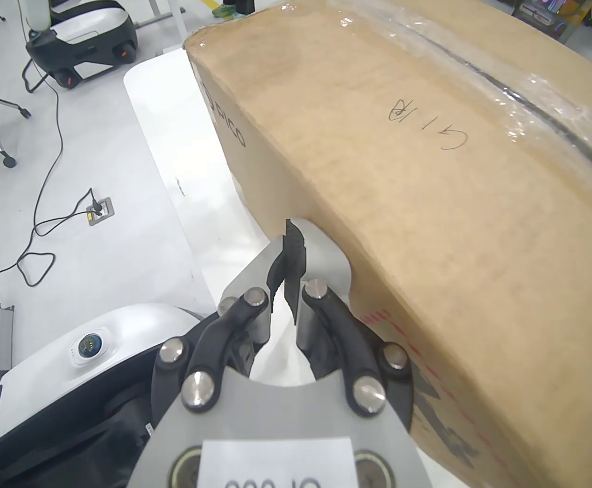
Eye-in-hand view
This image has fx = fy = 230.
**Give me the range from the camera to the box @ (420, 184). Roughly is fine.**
That's 4 inches.

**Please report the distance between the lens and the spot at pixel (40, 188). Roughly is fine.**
41 inches.

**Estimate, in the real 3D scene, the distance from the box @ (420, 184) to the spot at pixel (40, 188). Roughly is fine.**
~67 inches

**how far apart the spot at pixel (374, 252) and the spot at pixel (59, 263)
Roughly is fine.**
Roughly 52 inches.

